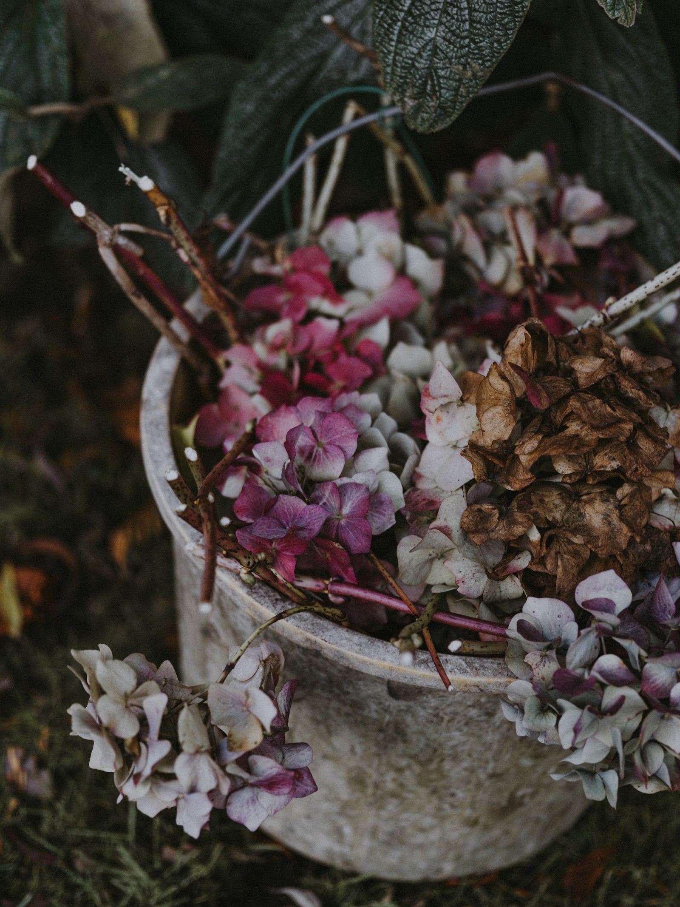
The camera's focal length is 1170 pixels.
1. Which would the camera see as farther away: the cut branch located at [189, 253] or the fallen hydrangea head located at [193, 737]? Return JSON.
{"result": "cut branch"}
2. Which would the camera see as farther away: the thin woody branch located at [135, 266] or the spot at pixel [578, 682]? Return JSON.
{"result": "thin woody branch located at [135, 266]"}
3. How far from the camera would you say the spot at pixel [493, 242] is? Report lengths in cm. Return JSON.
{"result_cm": 73.5}
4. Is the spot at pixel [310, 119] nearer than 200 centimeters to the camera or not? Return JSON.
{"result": true}
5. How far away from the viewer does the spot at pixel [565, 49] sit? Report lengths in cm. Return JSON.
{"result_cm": 80.7}
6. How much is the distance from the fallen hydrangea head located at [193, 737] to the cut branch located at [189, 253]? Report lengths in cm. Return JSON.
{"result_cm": 26.9}
